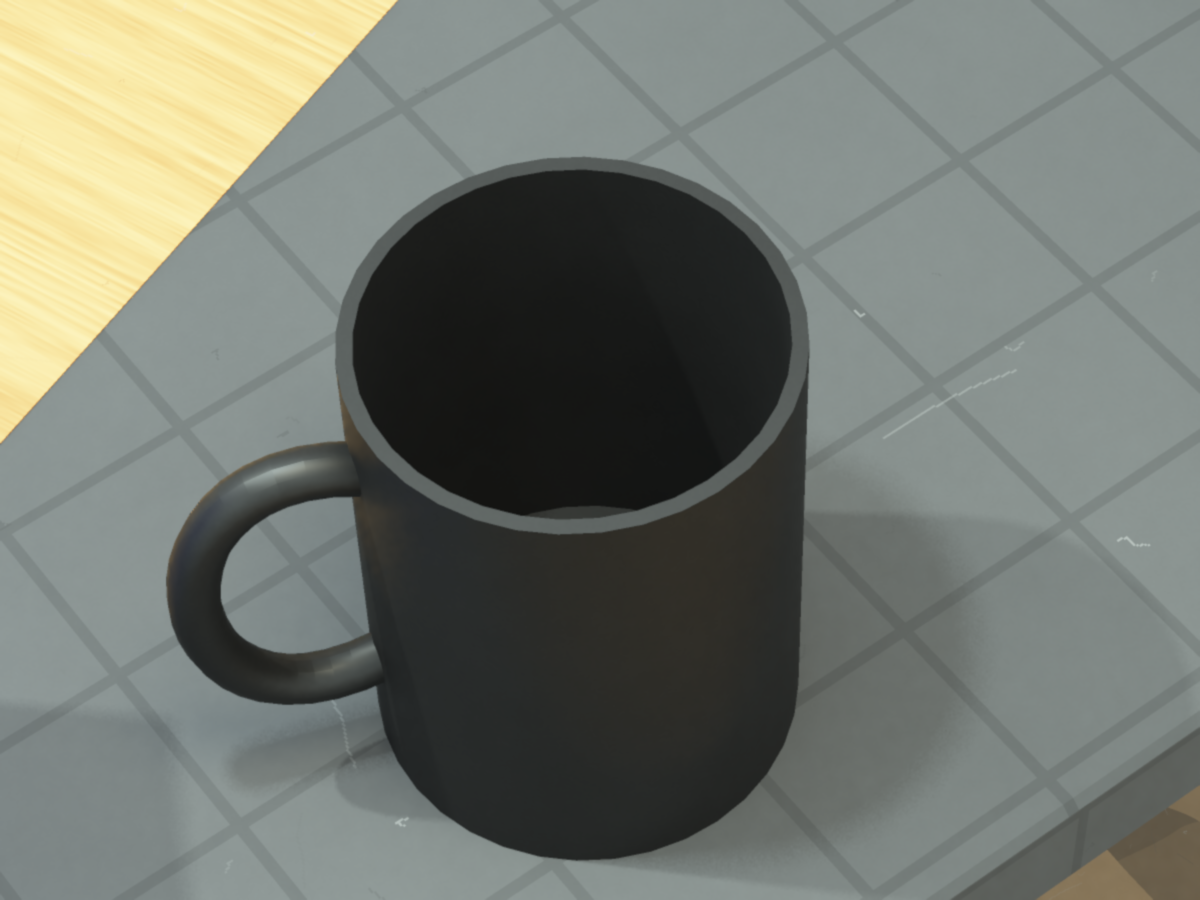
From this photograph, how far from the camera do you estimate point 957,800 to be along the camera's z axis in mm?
764

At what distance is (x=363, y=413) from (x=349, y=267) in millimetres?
163

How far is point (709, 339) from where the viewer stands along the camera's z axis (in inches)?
29.20

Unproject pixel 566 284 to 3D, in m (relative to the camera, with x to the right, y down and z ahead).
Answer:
(-0.006, -0.031, 0.742)

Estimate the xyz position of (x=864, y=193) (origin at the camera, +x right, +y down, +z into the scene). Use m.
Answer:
(0.057, -0.055, 0.853)

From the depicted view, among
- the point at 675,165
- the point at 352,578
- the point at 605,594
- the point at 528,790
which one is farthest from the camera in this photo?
the point at 675,165

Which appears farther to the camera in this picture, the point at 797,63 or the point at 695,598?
the point at 797,63

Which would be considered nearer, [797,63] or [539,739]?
[539,739]

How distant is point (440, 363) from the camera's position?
2.446ft

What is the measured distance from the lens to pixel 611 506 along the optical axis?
80.1 cm

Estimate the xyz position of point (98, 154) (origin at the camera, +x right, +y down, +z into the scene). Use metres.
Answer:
(-0.109, -0.064, 0.863)

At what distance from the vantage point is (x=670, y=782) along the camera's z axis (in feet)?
2.43

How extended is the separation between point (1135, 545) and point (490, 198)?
0.538 ft

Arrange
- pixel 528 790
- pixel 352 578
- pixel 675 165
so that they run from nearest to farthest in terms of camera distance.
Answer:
pixel 528 790, pixel 352 578, pixel 675 165

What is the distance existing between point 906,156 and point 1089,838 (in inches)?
6.46

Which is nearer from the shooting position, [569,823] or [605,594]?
[605,594]

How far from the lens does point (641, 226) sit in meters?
0.72

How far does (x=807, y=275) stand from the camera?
0.84 meters

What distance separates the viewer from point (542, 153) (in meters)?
0.86

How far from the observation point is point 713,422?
762 mm

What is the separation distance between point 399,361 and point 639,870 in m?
0.11

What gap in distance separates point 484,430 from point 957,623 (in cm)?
10.2

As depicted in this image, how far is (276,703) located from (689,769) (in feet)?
0.26
